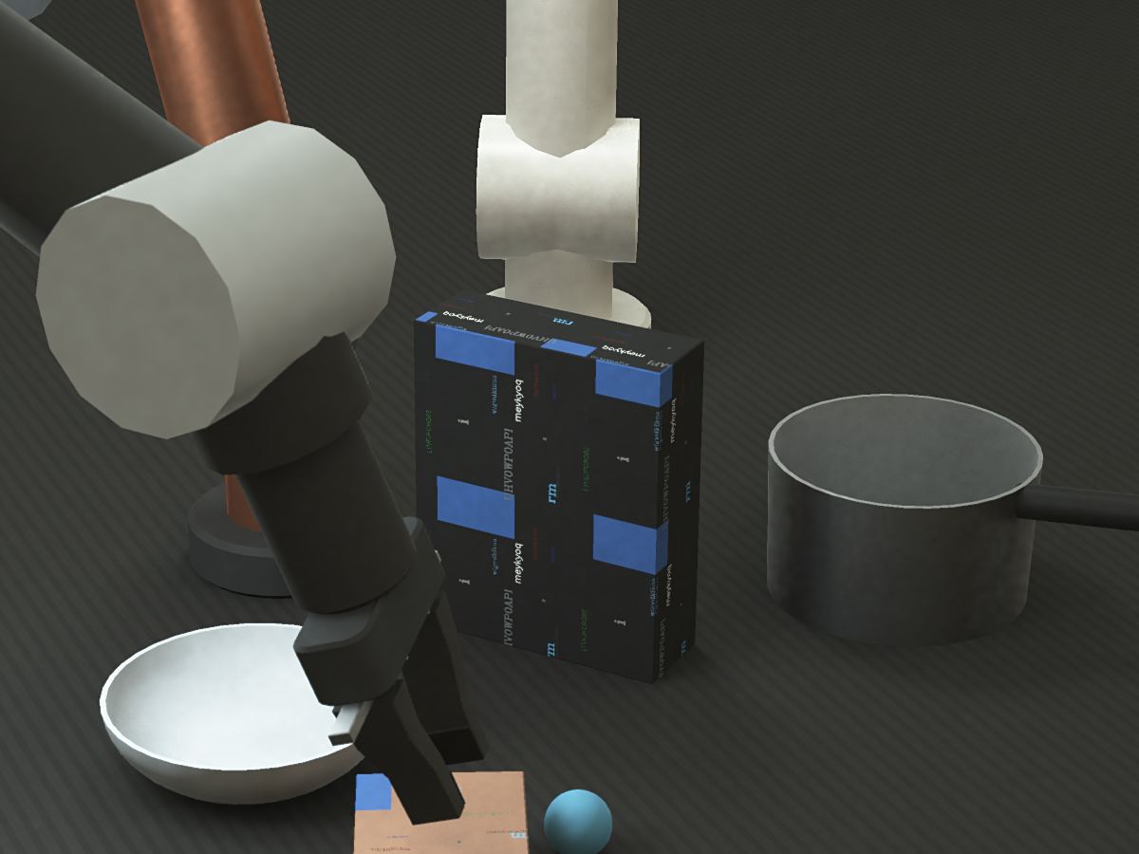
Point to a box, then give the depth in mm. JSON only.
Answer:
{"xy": [561, 479], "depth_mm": 1626}

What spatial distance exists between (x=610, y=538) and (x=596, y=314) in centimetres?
46.2

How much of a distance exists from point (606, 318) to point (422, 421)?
1.434 ft

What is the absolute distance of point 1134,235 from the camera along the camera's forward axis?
2355 mm

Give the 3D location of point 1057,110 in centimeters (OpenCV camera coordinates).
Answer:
(46.8, -30.4, 266.8)

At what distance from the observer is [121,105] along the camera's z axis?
111.6 cm

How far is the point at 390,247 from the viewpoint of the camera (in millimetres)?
1119

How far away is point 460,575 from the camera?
5.539 ft

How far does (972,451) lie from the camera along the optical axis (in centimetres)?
179.9

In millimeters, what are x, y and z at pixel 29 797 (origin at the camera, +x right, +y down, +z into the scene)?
(-297, 204, 1529)

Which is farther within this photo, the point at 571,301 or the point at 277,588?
the point at 571,301

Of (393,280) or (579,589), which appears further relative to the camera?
(393,280)

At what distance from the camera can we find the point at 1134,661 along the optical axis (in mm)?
1680

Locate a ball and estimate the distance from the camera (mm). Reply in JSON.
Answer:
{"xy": [578, 823], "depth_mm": 1457}

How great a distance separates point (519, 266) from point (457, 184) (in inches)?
16.79

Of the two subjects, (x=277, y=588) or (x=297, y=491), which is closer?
(x=297, y=491)

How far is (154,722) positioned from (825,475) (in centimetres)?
48.7

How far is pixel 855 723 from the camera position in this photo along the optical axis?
161.0 centimetres

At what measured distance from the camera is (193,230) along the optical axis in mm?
1034
